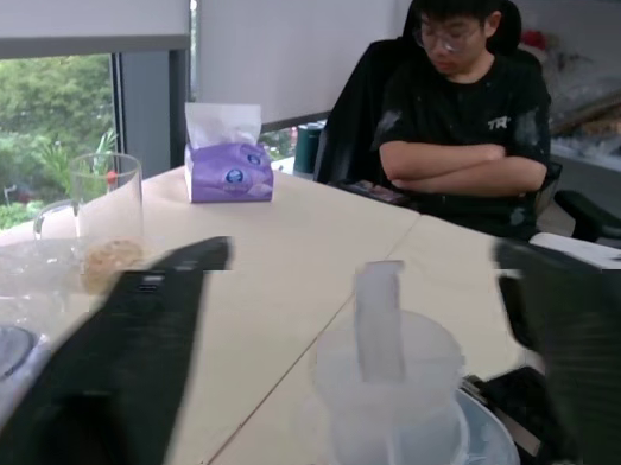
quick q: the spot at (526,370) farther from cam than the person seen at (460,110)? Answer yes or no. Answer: No.
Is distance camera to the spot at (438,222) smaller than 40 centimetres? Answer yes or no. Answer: No.
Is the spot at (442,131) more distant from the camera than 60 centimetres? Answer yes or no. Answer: Yes.
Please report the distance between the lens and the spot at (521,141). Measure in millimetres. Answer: Depth: 1019 millimetres.
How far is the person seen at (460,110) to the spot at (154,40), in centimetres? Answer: roughly 66.6 centimetres
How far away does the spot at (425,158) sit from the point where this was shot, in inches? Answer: 40.9 inches.
